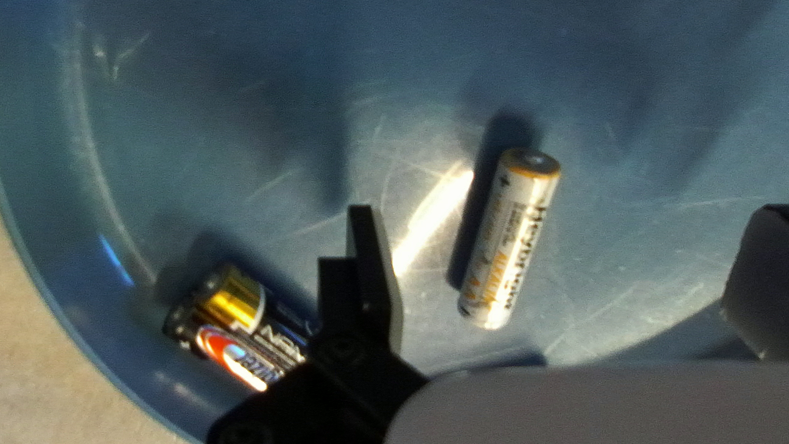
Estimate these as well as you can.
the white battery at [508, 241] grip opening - 1.4 centimetres.
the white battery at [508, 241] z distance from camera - 16.1 centimetres.
